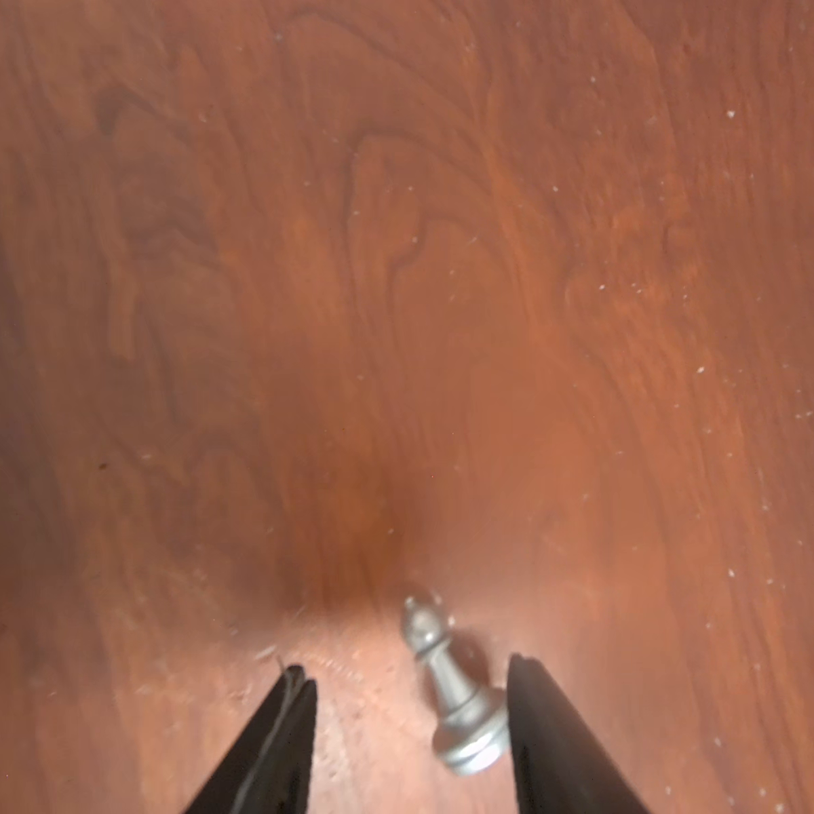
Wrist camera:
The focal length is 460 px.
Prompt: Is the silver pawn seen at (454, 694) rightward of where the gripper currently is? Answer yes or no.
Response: Yes.

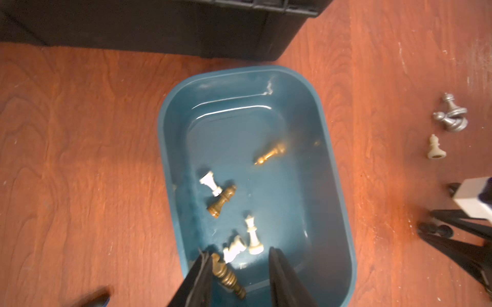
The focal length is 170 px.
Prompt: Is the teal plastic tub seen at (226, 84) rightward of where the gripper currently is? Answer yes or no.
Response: No.

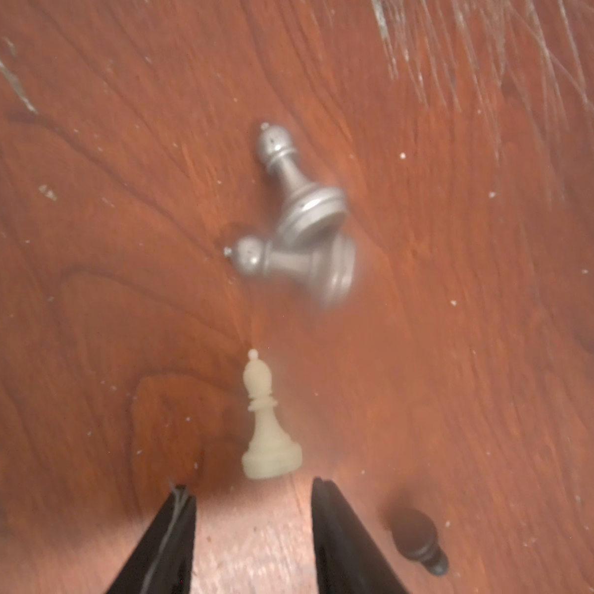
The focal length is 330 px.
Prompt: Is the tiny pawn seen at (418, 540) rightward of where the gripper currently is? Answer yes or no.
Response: Yes.

